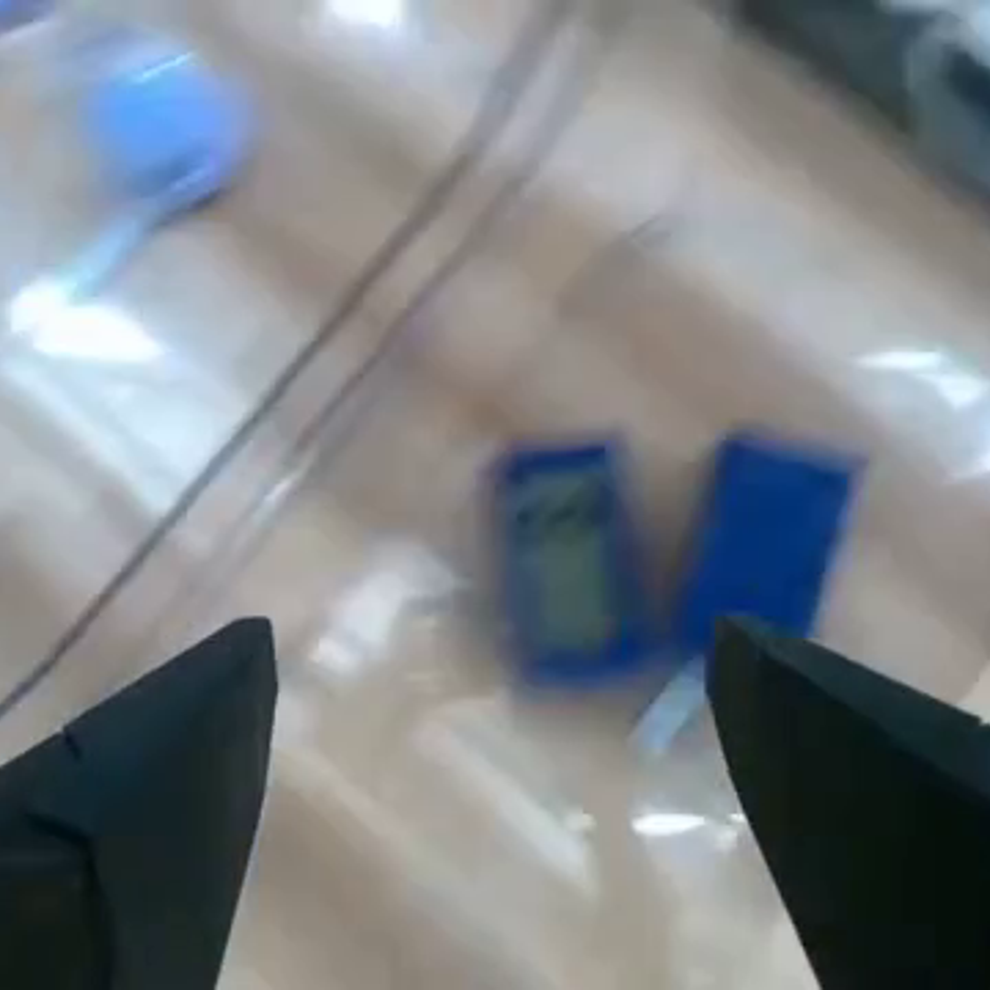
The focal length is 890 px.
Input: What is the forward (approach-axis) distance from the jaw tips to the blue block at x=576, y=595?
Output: 0.112 metres
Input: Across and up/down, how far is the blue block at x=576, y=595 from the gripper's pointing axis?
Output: right by 0.029 metres and down by 0.050 metres
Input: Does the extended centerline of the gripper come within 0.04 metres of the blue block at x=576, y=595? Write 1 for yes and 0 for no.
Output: 0
